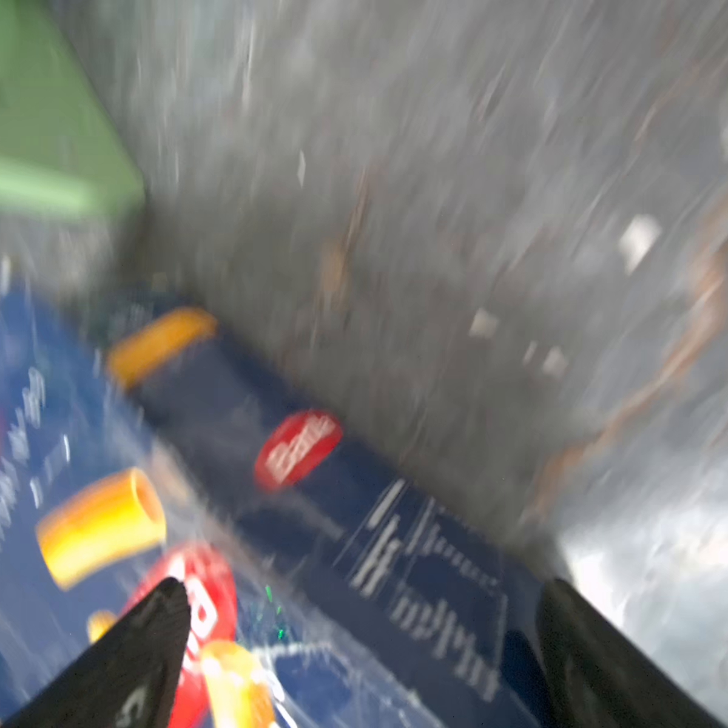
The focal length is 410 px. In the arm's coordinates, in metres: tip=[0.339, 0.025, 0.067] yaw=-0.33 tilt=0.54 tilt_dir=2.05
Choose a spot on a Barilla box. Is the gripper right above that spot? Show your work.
Barilla box: pixel (144, 463)
Going straight down, the gripper lands at: (383, 558)
Offset right in the image ≈ -0.066 m
Offset up in the image ≈ 0.022 m
Image right, in the arm's axes = (cos(yaw), sin(yaw)) = (cos(-0.33), sin(-0.33)) = (0.946, -0.324)
Image up, in the arm's axes = (-sin(yaw), cos(yaw)) = (0.324, 0.946)
Move = offset right × image right + offset up × image up = -0.066 × (0.946, -0.324) + 0.022 × (0.324, 0.946) = (-0.055, 0.042) m
Goal = tip + move = (0.339, 0.025) + (-0.055, 0.042) = (0.284, 0.067) m
Length of the move = √((-0.055)² + 0.042²) = 0.069 m
Lined up (within 0.02 m)? 0.069 ≥ 0.02, so no
